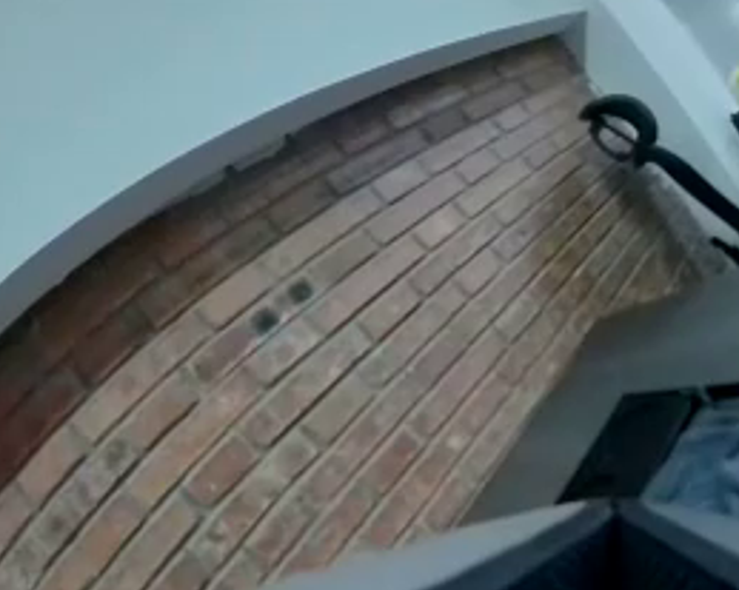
> Does pixel (566, 354) fall at a range of less than 500 mm from the camera? (yes/no)
No
> Find the distance between pixel (700, 312) and the camera. No need to be exact.
Approximately 551 mm
> So is pixel (606, 471) further from the camera than 180 mm, would you say? (yes/no)
Yes
> What's the distance from my viewpoint to pixel (572, 269)? No need to be exact.
Approximately 900 mm
> what's the real distance pixel (566, 354) to pixel (449, 61)
No need to be exact.
Approximately 722 mm
> How much is the distance from pixel (691, 161) to pixel (700, 312)? No need to be exact.
Approximately 809 mm
> What's the depth of pixel (691, 161) in this frame? No need to be exact.
Approximately 1040 mm
